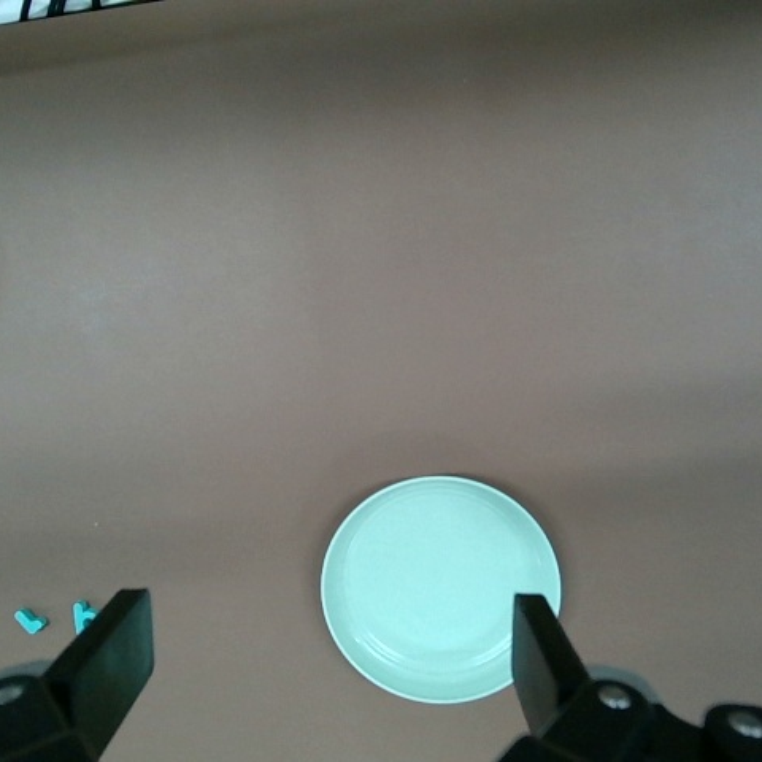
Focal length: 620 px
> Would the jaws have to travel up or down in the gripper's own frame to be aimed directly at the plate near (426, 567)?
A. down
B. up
A
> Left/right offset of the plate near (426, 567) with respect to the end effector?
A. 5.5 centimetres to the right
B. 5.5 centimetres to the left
A
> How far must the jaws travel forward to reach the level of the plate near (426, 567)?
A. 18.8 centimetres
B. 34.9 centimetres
B
